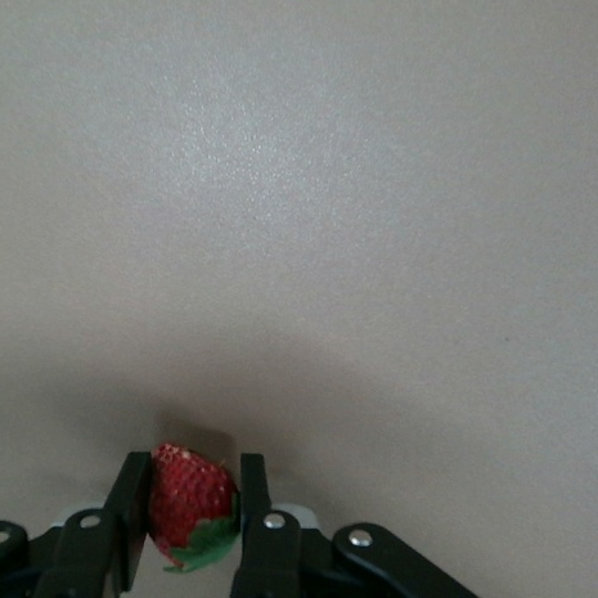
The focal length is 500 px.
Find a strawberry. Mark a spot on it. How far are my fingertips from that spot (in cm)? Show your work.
Where the fingertips would meet: at (194, 483), depth ≈ 16.4 cm
Strawberry: at (193, 494), depth ≈ 14.1 cm
Forward = object depth - fingertip depth = 14.1 - 16.4 = -2.3 cm
Right of the fingertips ≈ 0.1 cm
Down from the fingertips ≈ -0.6 cm
Straight-line distance = sqrt(forward^2 + right^2 + down^2) = sqrt((-2.3)^2 + 0.1^2 + (-0.6)^2) = 2.4 cm
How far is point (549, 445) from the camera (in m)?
0.154
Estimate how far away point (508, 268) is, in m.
0.152
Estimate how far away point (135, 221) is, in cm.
15.6
